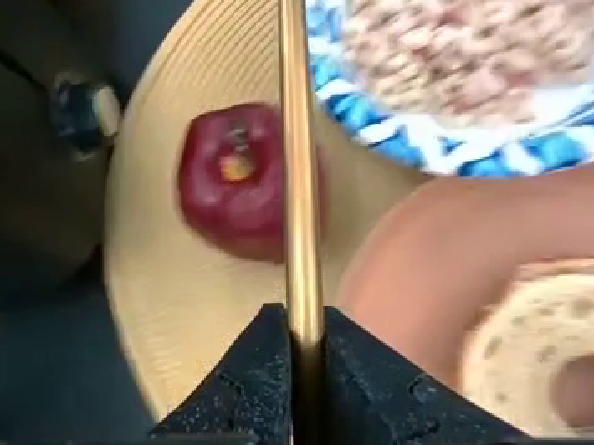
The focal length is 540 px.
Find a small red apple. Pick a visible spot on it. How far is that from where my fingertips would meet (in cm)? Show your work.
Where the fingertips would meet: at (303, 332), depth ≈ 11.0 cm
Small red apple: at (231, 173), depth ≈ 20.4 cm
Ahead = object depth − fingertip depth = 20.4 − 11.0 = 9.4 cm
Right of the fingertips ≈ -1.8 cm
Down from the fingertips ≈ -4.3 cm
Distance = √(ahead² + right² + down²) = √(9.4² + (-1.8)² + (-4.3)²) = 10.5 cm
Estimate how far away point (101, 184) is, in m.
0.276
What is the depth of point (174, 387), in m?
0.267
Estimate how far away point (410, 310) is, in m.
0.250
